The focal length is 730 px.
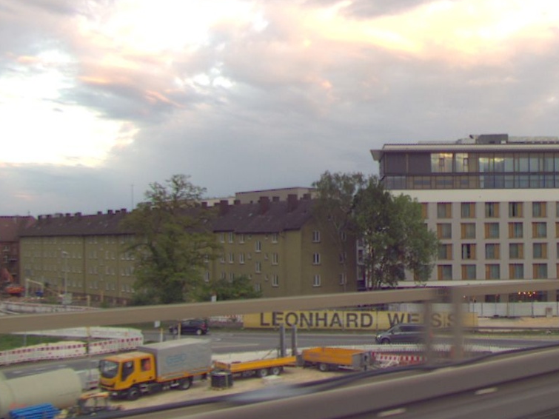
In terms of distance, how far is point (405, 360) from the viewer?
5163 cm

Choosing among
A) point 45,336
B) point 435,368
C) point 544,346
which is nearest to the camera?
point 435,368

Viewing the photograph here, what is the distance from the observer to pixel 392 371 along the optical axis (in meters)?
51.0

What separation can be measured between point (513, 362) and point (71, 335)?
40.4m

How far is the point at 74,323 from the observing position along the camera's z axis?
7991 cm

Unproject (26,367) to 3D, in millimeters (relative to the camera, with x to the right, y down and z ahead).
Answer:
(-18552, 11320, 56822)

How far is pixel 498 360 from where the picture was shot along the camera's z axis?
57.0m

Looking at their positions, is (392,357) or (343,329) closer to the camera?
(392,357)

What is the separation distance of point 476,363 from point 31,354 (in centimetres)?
3401

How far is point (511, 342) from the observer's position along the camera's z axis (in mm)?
65487

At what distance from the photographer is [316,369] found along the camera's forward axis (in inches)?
2126

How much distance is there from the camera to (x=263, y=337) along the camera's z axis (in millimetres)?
70341

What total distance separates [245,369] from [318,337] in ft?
68.6

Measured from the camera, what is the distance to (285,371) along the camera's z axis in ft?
176

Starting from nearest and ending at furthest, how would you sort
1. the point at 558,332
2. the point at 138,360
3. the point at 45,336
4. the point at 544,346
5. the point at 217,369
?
1. the point at 138,360
2. the point at 217,369
3. the point at 544,346
4. the point at 45,336
5. the point at 558,332

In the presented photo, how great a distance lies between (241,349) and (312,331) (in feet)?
42.3

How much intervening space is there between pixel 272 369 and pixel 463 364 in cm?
1428

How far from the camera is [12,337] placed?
221 ft

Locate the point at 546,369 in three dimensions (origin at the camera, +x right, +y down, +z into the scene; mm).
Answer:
(19398, 11109, 51248)

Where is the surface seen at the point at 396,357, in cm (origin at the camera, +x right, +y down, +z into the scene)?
(861, 1044, 5281)

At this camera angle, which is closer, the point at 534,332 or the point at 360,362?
the point at 360,362

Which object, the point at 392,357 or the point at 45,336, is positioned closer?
the point at 392,357

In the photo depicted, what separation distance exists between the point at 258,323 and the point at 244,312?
184 centimetres
